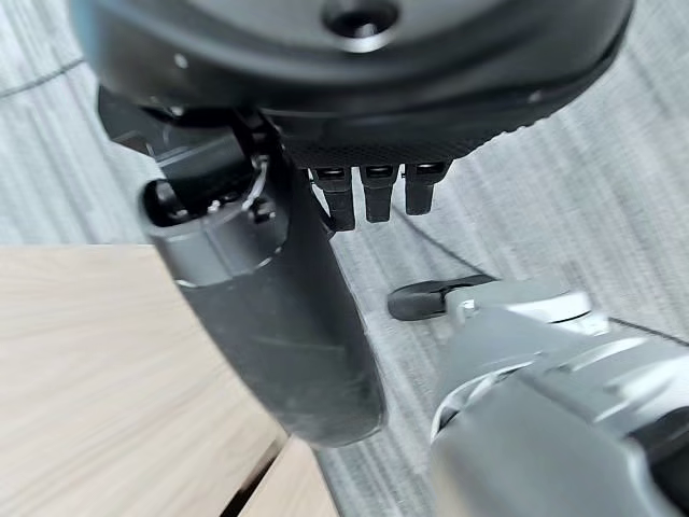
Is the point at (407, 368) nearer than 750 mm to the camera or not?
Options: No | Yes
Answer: Yes
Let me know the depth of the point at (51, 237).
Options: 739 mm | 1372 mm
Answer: 739 mm
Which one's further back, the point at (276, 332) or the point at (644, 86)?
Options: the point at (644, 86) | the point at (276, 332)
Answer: the point at (644, 86)
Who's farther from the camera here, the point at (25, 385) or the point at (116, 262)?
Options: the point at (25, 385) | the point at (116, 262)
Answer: the point at (116, 262)
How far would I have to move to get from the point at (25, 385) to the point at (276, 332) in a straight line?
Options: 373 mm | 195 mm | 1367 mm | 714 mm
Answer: 373 mm
